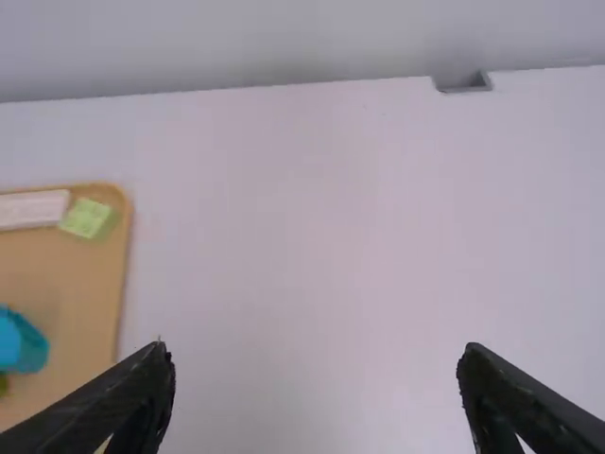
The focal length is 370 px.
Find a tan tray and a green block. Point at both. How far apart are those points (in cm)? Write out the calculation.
Tan tray: pixel (61, 279), depth ~ 29.6 cm
Green block: pixel (89, 219), depth ~ 30.3 cm
Gap in the image plane ~ 5.2 cm
Depth gap = 30.3 - 29.6 = 0.7 cm
Distance = sqrt(gap in the image plane**2 + depth gap**2) = sqrt(5.2**2 + 0.7**2) = 5.2 cm
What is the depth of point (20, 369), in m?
0.248
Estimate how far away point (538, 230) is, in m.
0.327
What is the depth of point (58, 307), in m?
0.285
